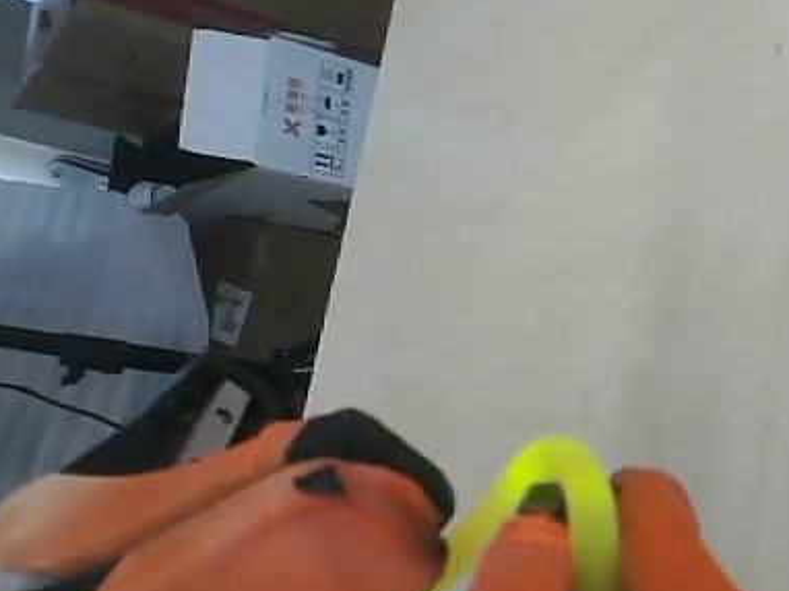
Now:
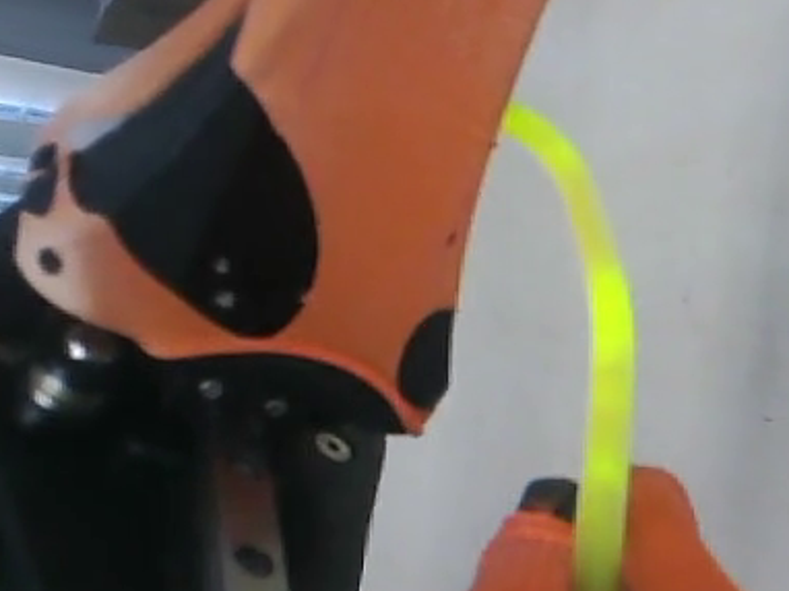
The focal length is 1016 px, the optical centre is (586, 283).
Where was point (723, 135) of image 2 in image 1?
[625, 251]
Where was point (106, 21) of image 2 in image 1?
[28, 89]
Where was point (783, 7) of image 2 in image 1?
[682, 143]
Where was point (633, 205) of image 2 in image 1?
[540, 308]
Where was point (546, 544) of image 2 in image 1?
on the gripper
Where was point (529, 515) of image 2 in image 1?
on the gripper
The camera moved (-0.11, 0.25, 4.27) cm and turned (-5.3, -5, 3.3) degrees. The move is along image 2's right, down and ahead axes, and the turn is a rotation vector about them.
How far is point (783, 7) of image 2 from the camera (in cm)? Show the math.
Match in image 1: (682, 143)
Lens distortion: small
With the camera's turn undone = (682, 143) rotated by (5.3, 5, -3.3) degrees = (764, 35)
Parallax in y = 35 - 7 = 28 px
Pixels from centre = 35 - 283 = -248 px
Depth = (focal length * move down - pixels from centre * move ahead) / parallax = (1016 * 0.25 - (-248) * 4.27) / 28 = (254 - (-1058.96)) / 28 = 1312.96 / 28 = 46.9 cm
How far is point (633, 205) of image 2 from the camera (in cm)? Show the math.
Match in image 1: (540, 308)
Lens distortion: small
With the camera's turn undone = (540, 308) rotated by (5.3, 5, -3.3) degrees = (628, 214)
Parallax in y = 214 - 205 = 9 px, too small to triangulate
Estimated depth ~ 55.5 cm
